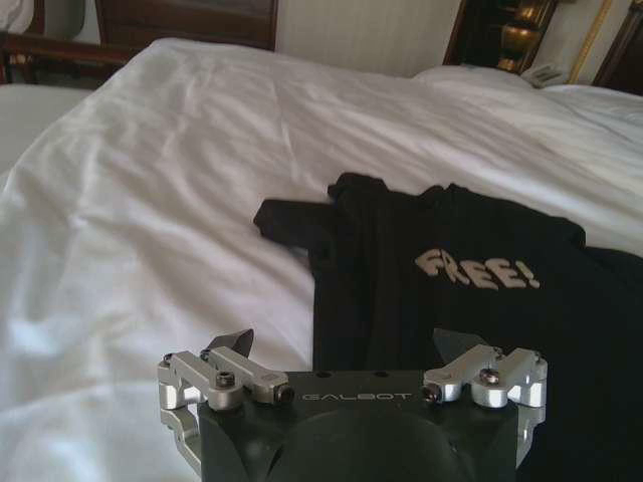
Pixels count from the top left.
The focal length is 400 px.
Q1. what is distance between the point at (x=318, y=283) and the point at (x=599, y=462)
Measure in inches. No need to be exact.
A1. Around 10 inches, point to point.

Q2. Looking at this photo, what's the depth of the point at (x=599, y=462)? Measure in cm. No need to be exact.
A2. I'd say 28 centimetres.

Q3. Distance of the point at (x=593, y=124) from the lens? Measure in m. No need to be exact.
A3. About 1.04 metres.

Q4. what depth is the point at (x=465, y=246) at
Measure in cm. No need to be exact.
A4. That's 53 centimetres.

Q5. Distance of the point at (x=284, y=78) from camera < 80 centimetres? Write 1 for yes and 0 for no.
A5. 0

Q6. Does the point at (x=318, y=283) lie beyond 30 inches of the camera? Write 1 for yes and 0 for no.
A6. 0

